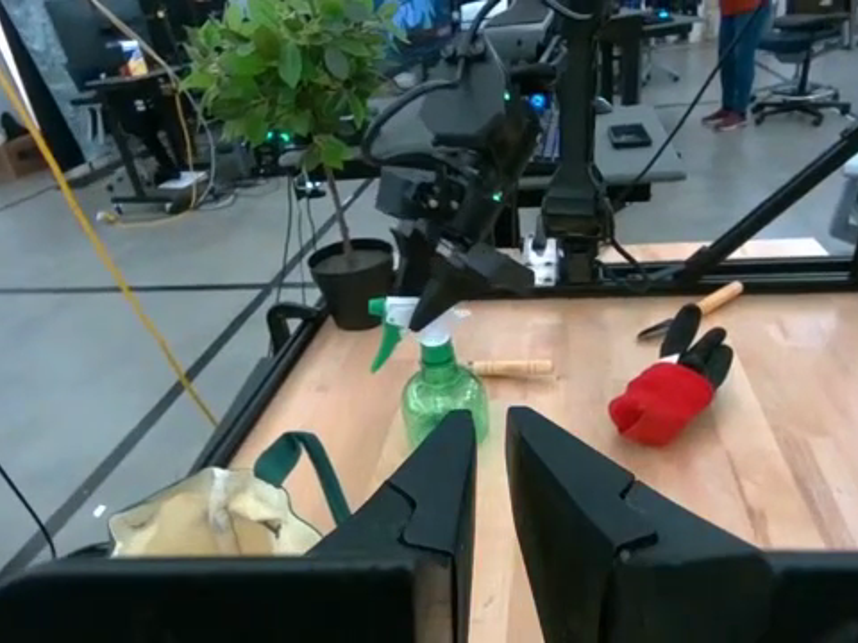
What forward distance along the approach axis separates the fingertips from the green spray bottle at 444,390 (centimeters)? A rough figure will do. 38 centimeters from the fingertips.
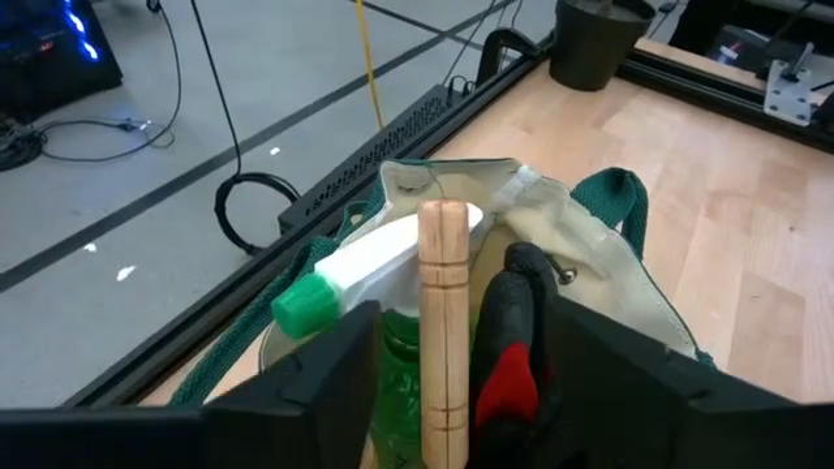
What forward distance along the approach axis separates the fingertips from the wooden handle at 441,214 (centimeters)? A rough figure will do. 3 centimeters from the fingertips.
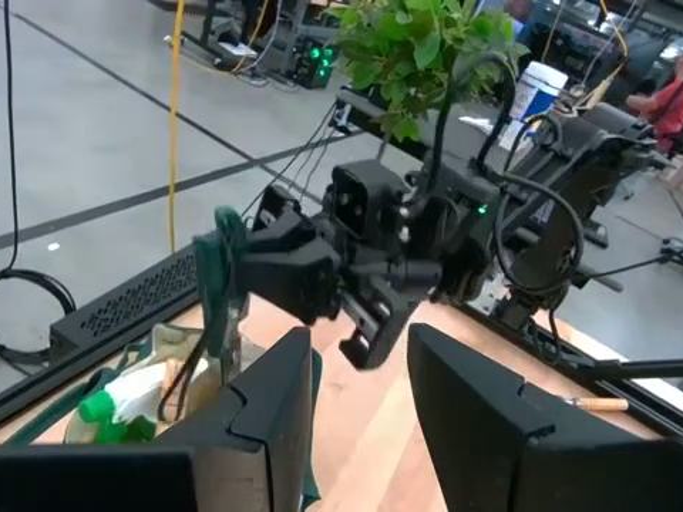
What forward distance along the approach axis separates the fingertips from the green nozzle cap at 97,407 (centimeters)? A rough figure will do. 11 centimeters from the fingertips.
